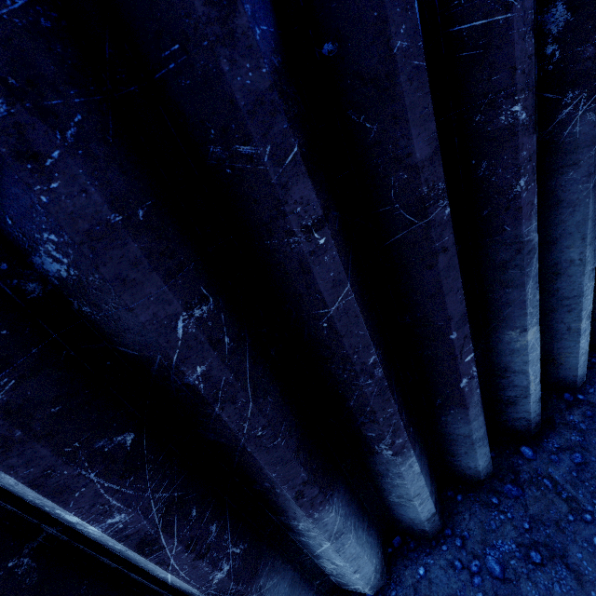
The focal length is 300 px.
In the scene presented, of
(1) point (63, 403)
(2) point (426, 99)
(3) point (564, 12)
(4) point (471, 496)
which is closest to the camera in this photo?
(1) point (63, 403)

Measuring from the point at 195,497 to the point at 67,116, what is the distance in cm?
130

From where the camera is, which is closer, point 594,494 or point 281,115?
point 281,115

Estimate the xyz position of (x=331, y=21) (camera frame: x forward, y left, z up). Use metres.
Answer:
(0.86, -0.10, 0.80)

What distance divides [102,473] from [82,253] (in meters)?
0.68

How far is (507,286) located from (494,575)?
1671 millimetres

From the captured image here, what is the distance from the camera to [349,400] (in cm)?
132

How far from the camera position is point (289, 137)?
81 centimetres

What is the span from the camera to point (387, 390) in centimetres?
131

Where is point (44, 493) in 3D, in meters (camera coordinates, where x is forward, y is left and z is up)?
(0.84, 0.71, -0.55)

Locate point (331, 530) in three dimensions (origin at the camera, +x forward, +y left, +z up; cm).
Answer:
(146, -17, -114)

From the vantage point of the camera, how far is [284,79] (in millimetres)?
824

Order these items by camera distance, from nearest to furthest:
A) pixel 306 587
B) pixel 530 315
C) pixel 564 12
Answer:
pixel 564 12, pixel 530 315, pixel 306 587

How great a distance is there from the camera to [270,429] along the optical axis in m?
1.11

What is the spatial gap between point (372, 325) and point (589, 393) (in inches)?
82.0

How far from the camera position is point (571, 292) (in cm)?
180

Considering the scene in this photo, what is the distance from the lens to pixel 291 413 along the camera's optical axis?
1.23 m

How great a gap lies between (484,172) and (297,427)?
4.41ft

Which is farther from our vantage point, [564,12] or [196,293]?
[564,12]

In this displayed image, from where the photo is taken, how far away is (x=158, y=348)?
0.86 meters

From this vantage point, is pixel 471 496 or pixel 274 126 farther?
pixel 471 496

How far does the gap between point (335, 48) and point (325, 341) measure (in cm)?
95

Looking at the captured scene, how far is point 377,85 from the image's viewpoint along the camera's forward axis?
919mm
